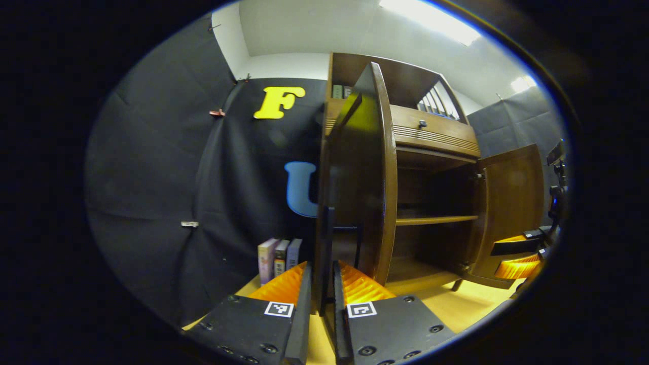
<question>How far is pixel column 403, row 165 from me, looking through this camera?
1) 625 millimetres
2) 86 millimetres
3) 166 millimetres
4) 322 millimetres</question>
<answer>1)</answer>
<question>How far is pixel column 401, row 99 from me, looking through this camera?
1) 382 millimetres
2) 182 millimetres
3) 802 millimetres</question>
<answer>3)</answer>
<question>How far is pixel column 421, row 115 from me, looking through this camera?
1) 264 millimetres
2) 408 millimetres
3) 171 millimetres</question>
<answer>2)</answer>
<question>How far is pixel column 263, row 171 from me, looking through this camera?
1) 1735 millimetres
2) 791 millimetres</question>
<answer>2)</answer>
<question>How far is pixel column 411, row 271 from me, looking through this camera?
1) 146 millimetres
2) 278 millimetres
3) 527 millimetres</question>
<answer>3)</answer>
